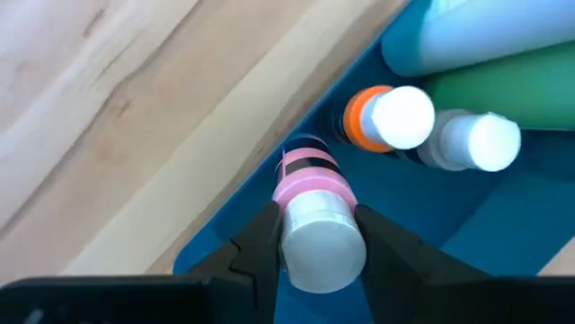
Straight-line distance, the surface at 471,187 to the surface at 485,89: 4 inches.
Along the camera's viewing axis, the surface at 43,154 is 8 inches out.
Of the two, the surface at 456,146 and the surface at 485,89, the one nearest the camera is the surface at 456,146.
